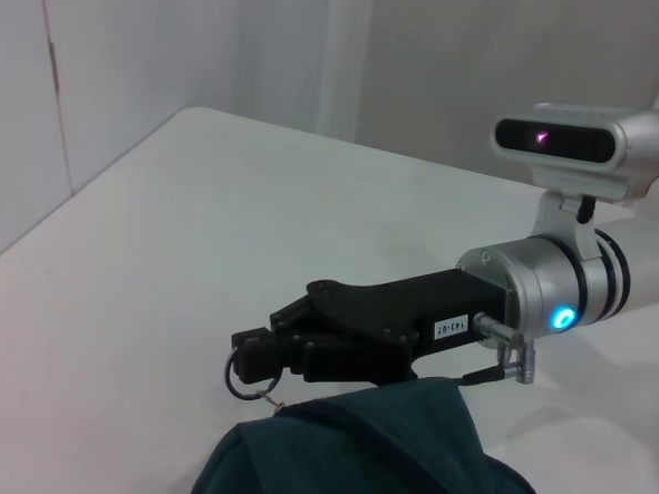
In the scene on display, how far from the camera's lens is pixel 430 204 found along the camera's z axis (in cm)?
68.2

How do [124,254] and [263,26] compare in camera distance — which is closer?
[124,254]

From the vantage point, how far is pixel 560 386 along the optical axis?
0.513 metres

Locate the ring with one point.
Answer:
[245,381]

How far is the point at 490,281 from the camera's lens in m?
0.391

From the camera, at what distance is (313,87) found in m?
1.190

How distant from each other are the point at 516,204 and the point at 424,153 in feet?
2.803

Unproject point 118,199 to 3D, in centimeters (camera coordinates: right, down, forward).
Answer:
(-19.3, -4.4, 62.6)

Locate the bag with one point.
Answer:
(359, 451)

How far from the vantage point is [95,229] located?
58.9 centimetres

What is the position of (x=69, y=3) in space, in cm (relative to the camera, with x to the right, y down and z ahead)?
(-20.0, -18.8, 52.8)

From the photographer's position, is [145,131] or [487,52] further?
[487,52]

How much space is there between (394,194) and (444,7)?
0.818 meters

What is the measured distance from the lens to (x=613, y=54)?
1.322 meters

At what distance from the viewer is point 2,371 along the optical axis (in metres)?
0.463

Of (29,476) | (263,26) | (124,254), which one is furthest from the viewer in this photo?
(263,26)

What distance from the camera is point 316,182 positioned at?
68.8 centimetres

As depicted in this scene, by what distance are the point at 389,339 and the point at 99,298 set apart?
279mm

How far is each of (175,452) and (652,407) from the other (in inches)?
13.50
